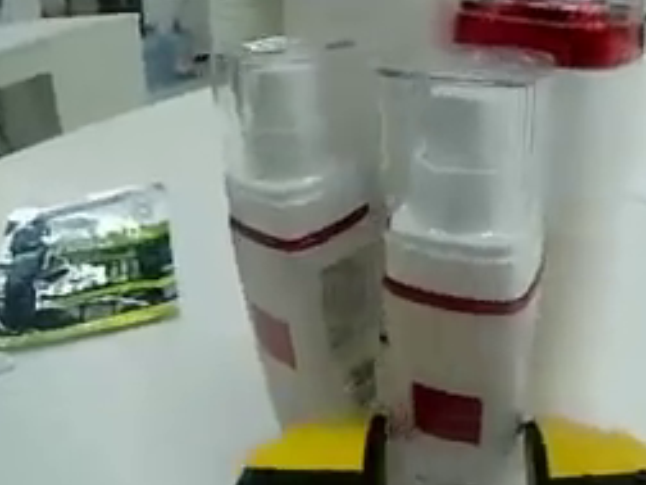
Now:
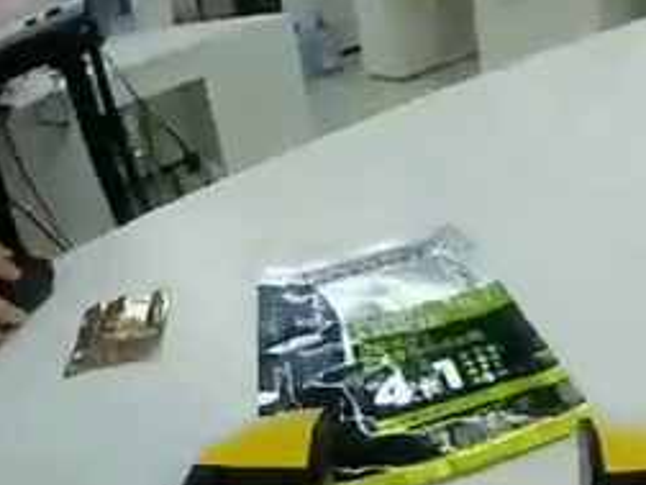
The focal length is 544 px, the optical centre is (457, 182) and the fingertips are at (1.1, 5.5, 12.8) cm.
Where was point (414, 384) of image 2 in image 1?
[75, 280]
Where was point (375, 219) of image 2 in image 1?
[113, 180]
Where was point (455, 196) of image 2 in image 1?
[174, 163]
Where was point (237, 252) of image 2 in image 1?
[10, 203]
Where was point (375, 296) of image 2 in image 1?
[79, 227]
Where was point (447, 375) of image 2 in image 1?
[97, 276]
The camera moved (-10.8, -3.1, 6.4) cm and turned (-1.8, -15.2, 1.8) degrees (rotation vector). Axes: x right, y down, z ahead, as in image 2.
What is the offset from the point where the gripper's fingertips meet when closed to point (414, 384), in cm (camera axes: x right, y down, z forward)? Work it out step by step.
In image 1: (75, 280)
Lens distortion: too large to triangulate
Estimated depth ≈ 19.9 cm
Right of the camera ≈ -1.6 cm
Down from the camera ≈ 7.8 cm
From the fingertips = (right, down, depth) − fingertips = (-1.6, 7.8, 19.9) − (1.1, 5.5, 12.8) = (-2.7, 2.3, 7.1) cm
Between the fingers? no
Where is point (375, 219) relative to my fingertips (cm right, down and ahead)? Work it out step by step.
In image 1: (113, 180)
Lens distortion: too large to triangulate
Estimated depth ≈ 33.2 cm
Right of the camera = (x − centre x) × depth ÷ focal length = (375 − 457) × 33.2 ÷ 544 = -5.0 cm
Down from the camera = (y − centre y) × depth ÷ focal length = (219 − 182) × 33.2 ÷ 544 = 2.3 cm
From the fingertips = (right, down, depth) − fingertips = (-5.0, 2.3, 33.2) − (1.1, 5.5, 12.8) = (-6.1, -3.2, 20.4) cm
Between the fingers? no
